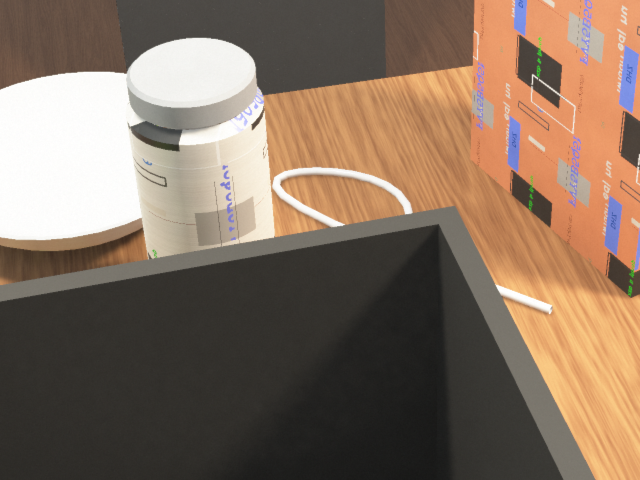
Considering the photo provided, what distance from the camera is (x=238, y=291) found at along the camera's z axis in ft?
1.671

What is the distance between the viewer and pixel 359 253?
0.511 metres

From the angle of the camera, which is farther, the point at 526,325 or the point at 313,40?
the point at 313,40

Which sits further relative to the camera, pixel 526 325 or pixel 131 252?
pixel 131 252

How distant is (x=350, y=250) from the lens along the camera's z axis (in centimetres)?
50.9

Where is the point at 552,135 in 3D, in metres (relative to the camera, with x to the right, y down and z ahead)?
(0.124, -0.056, 0.745)

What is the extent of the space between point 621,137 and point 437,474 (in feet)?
0.670

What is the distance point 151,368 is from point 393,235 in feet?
0.339

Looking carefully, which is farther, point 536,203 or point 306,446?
point 536,203

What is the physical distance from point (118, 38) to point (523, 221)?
157.7 centimetres

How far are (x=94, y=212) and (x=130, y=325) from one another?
1.008ft

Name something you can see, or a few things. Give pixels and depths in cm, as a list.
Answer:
- jar (198, 147): 62.6 cm

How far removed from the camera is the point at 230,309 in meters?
0.514

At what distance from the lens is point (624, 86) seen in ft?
2.207

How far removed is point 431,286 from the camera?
1.735 feet

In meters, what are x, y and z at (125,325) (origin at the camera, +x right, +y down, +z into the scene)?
(-0.071, 0.031, 0.507)

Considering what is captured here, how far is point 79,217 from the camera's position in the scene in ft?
2.631

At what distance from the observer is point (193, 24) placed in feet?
6.259
